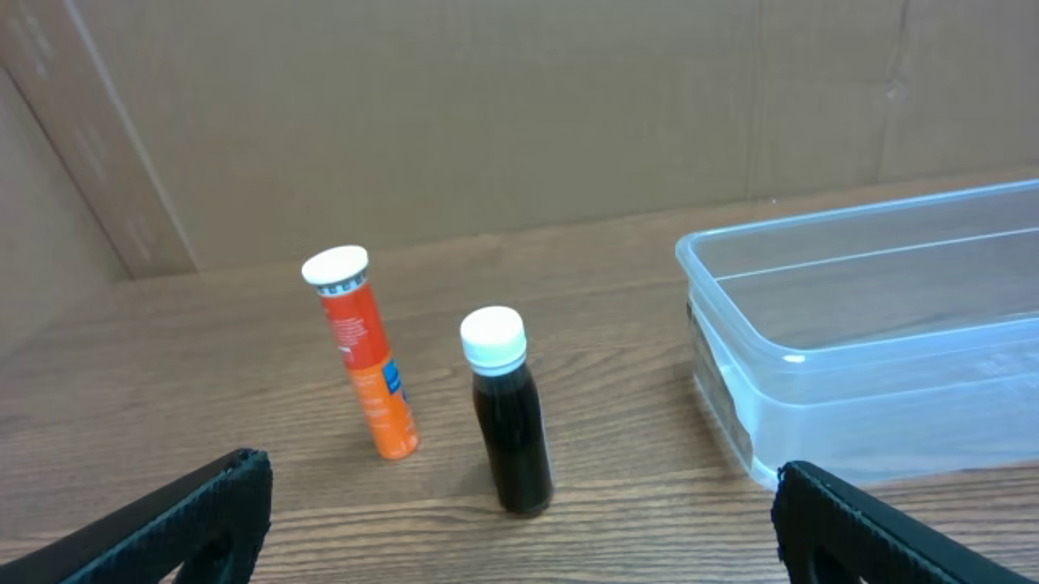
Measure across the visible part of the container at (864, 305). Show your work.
Real size ≈ 15.6 cm
Opposite edges: (856, 207), (896, 477)
Apparent size = √((896 − 856)² + (477 − 207)²) = 273 px
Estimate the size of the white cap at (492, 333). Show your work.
Real size ≈ 3.4 cm
Opposite edges: (488, 307), (499, 375)
Apparent size = √((499 − 488)² + (375 − 307)²) = 69 px
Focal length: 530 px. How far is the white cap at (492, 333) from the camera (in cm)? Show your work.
Depth = focal length × real size ÷ apparent size = 530 × 3.4 ÷ 69 = 26.1 cm
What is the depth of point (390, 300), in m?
0.517
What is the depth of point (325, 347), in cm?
45.9
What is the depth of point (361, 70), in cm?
54.2
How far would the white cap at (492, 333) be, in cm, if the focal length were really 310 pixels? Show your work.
Depth = focal length × real size ÷ apparent size = 310 × 3.4 ÷ 69 = 15.3 cm
